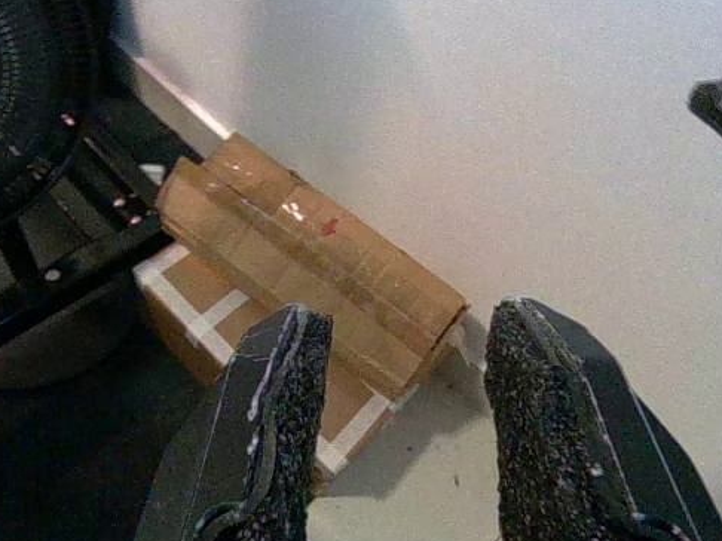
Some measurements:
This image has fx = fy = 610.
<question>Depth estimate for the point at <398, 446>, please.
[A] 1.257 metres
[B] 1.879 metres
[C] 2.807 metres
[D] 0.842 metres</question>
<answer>D</answer>
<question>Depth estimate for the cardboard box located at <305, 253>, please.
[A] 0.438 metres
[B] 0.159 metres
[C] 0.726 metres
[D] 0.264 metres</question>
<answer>C</answer>
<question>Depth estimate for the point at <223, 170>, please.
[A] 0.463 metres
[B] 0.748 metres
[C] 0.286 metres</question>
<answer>B</answer>
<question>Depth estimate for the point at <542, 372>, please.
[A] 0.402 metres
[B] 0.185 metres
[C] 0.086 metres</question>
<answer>C</answer>
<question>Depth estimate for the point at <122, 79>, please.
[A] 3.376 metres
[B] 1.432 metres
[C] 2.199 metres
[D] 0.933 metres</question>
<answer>D</answer>
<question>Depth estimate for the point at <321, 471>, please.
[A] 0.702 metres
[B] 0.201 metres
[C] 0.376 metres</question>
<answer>A</answer>
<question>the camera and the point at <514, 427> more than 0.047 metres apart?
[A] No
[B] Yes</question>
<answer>B</answer>
